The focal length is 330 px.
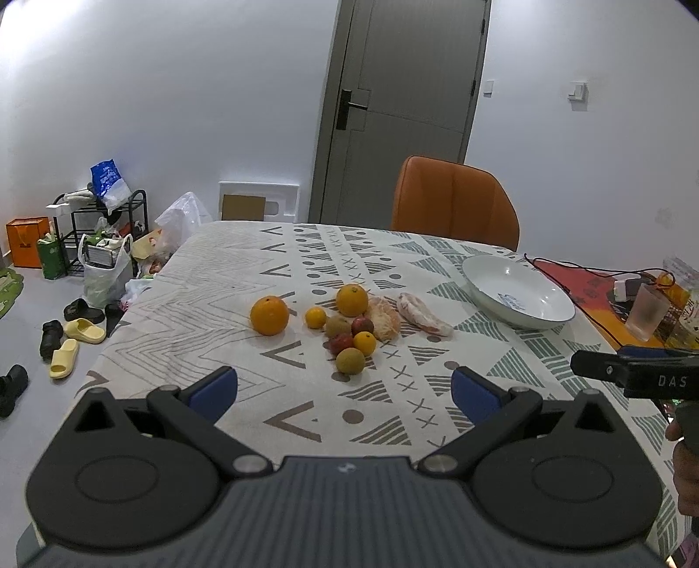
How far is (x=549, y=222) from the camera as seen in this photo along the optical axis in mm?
1157

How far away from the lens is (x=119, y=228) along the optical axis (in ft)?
5.074

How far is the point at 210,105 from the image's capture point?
4.724 ft

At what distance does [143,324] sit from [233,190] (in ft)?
5.089

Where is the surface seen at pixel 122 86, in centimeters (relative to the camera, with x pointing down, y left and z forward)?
(-117.7, 128.4, 123.7)

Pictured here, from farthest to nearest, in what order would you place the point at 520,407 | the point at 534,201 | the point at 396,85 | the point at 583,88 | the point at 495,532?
1. the point at 396,85
2. the point at 534,201
3. the point at 583,88
4. the point at 520,407
5. the point at 495,532

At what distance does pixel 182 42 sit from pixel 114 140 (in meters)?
0.693

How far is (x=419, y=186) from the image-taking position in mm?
879

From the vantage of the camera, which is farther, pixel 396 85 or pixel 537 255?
pixel 396 85

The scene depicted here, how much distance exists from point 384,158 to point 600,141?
119.1 cm

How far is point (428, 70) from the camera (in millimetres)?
1504

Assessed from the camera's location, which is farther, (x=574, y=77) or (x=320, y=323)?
(x=574, y=77)

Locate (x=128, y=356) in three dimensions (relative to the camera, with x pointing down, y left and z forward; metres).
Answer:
(0.063, 0.214, 0.262)

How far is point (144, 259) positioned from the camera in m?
1.539

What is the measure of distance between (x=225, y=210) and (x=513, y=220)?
4.773 ft

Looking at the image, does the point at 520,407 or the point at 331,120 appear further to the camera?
the point at 331,120

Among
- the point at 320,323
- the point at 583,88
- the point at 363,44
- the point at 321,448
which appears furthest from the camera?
the point at 363,44

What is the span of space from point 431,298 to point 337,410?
0.251 meters

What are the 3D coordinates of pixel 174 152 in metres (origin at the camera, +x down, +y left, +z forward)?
(-0.787, 0.969, 1.528)

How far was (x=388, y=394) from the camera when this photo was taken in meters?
0.289

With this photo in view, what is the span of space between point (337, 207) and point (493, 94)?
1151 mm

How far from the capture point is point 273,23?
1.256 m

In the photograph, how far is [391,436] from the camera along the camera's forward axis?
0.245 meters
